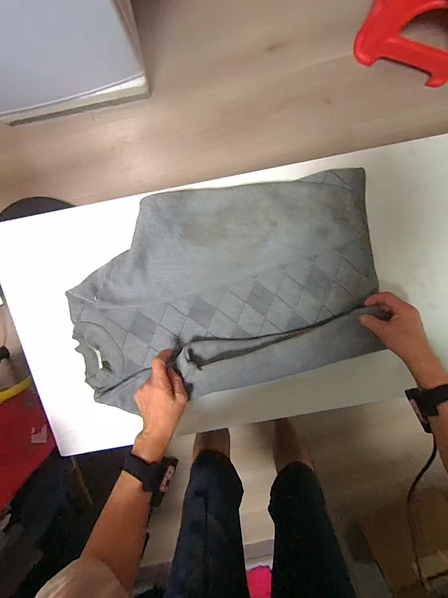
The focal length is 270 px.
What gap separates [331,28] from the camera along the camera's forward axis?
79.6cm

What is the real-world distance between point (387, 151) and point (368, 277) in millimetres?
224

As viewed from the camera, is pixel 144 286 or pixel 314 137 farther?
pixel 314 137

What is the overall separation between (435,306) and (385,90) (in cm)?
72.1

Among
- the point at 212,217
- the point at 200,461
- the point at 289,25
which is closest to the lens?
the point at 212,217

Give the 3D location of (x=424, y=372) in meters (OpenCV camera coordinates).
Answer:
(0.311, 0.114, 0.417)

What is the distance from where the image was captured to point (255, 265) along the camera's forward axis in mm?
499

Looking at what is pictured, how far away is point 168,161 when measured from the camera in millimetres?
902

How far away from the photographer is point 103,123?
82.0 centimetres

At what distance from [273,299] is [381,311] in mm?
189

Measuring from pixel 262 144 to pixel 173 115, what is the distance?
0.311 metres

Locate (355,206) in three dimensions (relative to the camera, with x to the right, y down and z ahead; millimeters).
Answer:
(226, -158, 460)

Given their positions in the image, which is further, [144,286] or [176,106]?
[176,106]

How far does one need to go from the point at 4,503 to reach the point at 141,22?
49.13 inches

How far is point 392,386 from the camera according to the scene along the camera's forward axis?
0.567 m

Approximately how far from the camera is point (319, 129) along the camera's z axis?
35.41 inches

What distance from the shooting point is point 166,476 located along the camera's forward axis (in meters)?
0.439

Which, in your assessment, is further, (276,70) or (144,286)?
(276,70)

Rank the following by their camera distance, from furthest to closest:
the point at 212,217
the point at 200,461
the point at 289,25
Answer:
the point at 289,25 → the point at 200,461 → the point at 212,217

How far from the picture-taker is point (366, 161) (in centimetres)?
48.7

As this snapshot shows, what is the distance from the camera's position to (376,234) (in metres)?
0.506

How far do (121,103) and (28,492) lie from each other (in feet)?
3.468

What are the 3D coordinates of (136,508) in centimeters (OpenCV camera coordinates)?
(-12.2, 29.1, 37.2)
